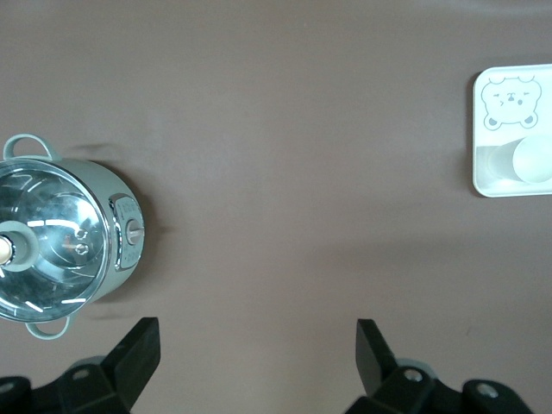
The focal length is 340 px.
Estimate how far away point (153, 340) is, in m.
0.146
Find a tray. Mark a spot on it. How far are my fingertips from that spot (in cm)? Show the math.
Where the fingertips would meet: pixel (257, 337), depth ≈ 16.4 cm
Tray: pixel (539, 121), depth ≈ 57.8 cm
Forward = object depth - fingertip depth = 57.8 - 16.4 = 41.4 cm
Right of the fingertips ≈ 46.5 cm
Down from the fingertips ≈ -21.9 cm
Total distance = √(forward² + right² + down²) = √(41.4² + 46.5² + (-21.9)²) = 66.0 cm
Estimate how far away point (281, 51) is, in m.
0.577
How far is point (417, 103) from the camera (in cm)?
58.1
